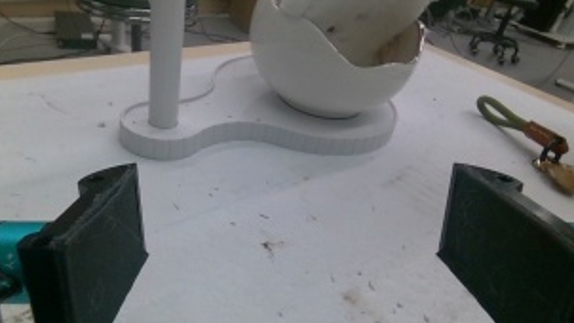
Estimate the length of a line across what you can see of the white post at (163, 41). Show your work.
Physical size ≈ 1.8 cm
Edges: (151, 41), (182, 43)
Size in the image = √((182 − 151)² + (43 − 41)²) = 31 px
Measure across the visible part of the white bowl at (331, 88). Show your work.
Physical size ≈ 12.3 cm
Edges: (257, 6), (398, 89)
Size in the image = √((398 − 257)² + (89 − 6)²) = 164 px
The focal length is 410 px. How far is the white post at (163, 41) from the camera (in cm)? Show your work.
Depth = focal length × physical size ÷ size in the image = 410 × 1.8 ÷ 31 = 23.8 cm
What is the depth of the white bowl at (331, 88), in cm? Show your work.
Depth = focal length × physical size ÷ size in the image = 410 × 12.3 ÷ 164 = 30.8 cm
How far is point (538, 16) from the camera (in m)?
3.51
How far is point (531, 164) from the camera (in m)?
0.37
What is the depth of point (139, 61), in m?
0.41
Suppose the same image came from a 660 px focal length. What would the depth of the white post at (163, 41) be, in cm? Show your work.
Depth = focal length × physical size ÷ size in the image = 660 × 1.8 ÷ 31 = 38.3 cm
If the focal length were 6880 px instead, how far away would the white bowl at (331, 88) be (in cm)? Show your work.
Depth = focal length × physical size ÷ size in the image = 6880 × 12.3 ÷ 164 = 516.0 cm
